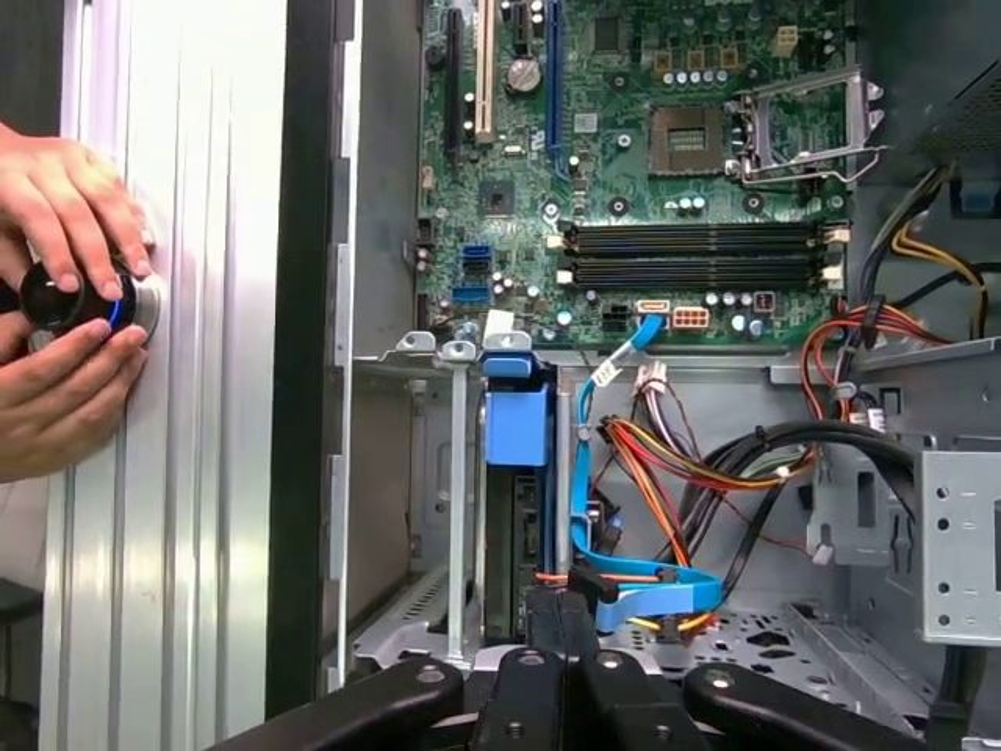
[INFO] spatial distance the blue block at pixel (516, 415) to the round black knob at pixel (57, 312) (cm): 33.1
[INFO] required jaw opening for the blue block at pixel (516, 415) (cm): 2.2
